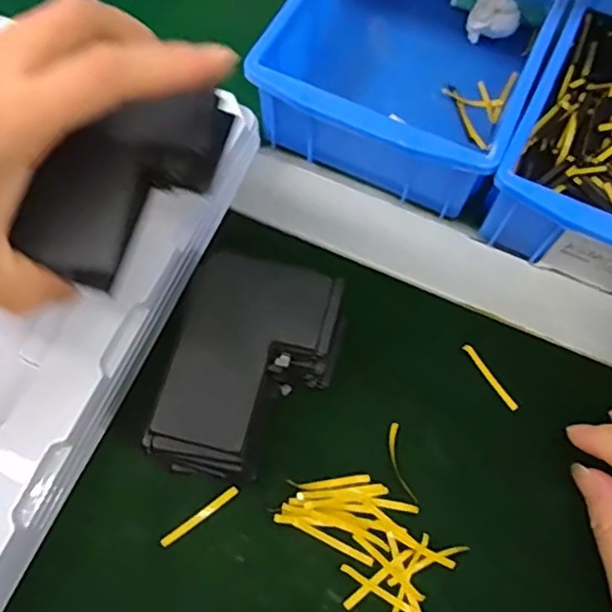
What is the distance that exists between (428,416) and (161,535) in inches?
5.37

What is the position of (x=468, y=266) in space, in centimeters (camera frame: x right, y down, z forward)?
(8.9, -2.2, 34.4)

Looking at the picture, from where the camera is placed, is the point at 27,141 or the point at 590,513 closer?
the point at 27,141

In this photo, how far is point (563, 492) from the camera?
283 mm

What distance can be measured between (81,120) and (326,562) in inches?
8.18

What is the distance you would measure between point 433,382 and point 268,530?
0.106 m

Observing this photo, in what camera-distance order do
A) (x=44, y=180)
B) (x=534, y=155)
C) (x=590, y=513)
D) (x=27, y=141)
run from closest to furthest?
(x=27, y=141) → (x=44, y=180) → (x=590, y=513) → (x=534, y=155)

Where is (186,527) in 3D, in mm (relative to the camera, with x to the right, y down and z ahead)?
(-54, 100, 284)

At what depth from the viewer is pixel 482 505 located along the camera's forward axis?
0.285 m

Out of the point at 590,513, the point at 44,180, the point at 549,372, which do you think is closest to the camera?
the point at 44,180

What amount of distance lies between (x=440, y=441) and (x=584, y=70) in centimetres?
24.0

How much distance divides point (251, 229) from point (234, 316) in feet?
0.253

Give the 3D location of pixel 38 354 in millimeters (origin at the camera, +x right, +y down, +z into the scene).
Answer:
(-121, 22, 284)

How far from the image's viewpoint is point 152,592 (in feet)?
0.899

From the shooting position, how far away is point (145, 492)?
0.286 m

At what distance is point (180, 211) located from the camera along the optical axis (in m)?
0.310

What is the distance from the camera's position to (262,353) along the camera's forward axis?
0.280 metres

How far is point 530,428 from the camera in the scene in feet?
0.993

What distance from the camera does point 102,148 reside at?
9.66 inches

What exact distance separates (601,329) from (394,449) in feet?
0.425

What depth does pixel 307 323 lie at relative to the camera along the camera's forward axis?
0.288 m

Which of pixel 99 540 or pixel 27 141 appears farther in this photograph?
pixel 99 540

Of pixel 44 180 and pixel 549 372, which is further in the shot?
pixel 549 372
